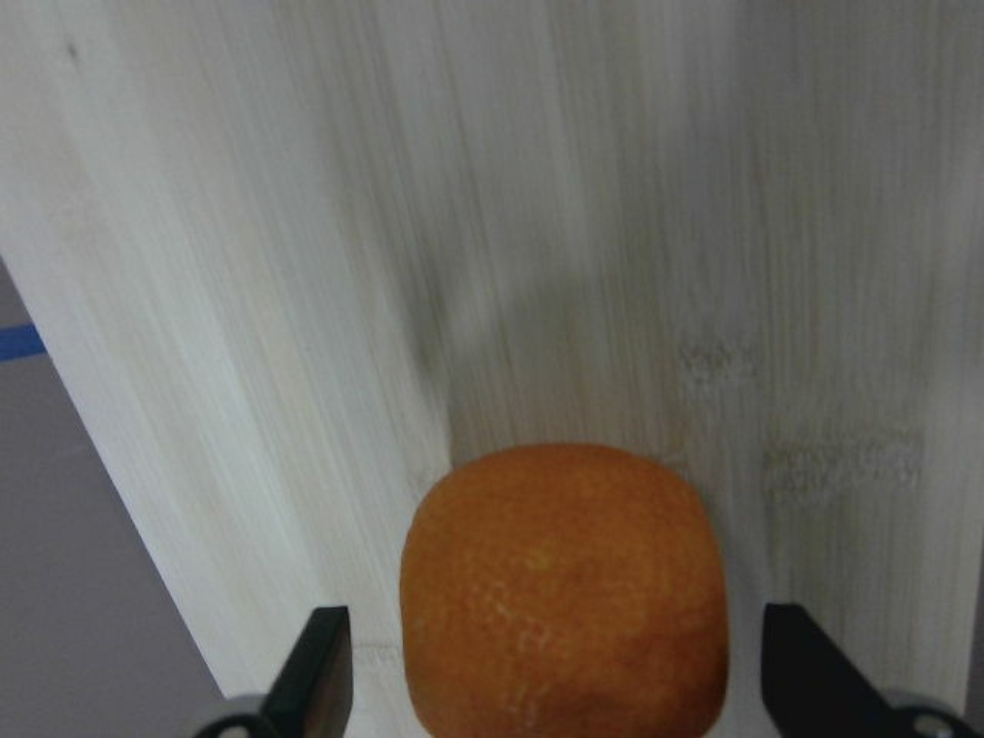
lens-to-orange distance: 14 cm.
